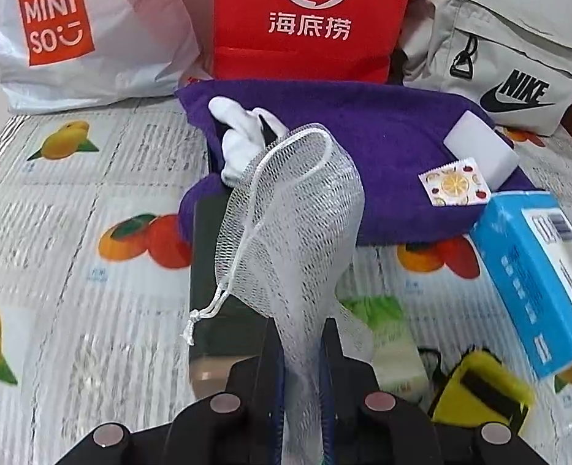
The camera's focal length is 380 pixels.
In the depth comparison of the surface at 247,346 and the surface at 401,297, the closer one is the surface at 247,346.
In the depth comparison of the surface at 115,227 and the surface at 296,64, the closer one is the surface at 115,227.
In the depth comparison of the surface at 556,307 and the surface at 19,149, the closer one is the surface at 556,307.
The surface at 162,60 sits 14.6in from the camera.
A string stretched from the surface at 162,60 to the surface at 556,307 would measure 17.4in.
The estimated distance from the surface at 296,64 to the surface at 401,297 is 12.2in.
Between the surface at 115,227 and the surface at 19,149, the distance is 7.3in.
